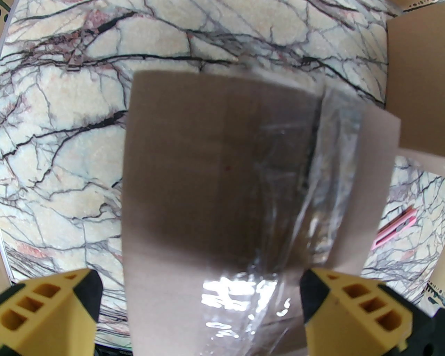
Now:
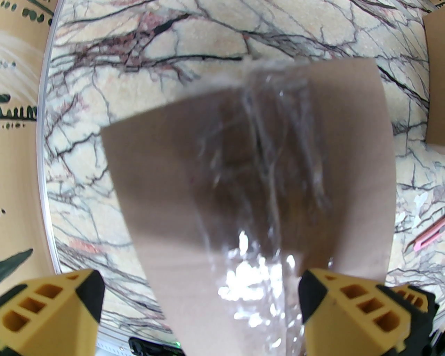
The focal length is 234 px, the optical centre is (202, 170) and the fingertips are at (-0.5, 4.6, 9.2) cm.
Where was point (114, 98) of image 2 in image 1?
[55, 98]
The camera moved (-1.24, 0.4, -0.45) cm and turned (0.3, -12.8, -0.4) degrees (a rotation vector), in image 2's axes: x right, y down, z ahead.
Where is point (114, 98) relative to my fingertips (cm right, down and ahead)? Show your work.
Match in image 1: (55, 98)
Lens distortion: small
Without the rotation = (55, 98) rotated by (-0.3, 12.8, 0.4) degrees = (120, 106)
Shift in y = 106 - 98 = 8 px, too small to triangulate
Estimated depth ~ 26.5 cm
Right of the camera ~ -10.9 cm
Down from the camera ~ -9.1 cm
From the fingertips = (right, down, depth) - fingertips = (-10.9, -9.1, 26.5) - (-0.5, 4.6, 9.2) = (-10.4, -13.7, 17.3) cm
If I closed now, would that point be between the fingertips? no
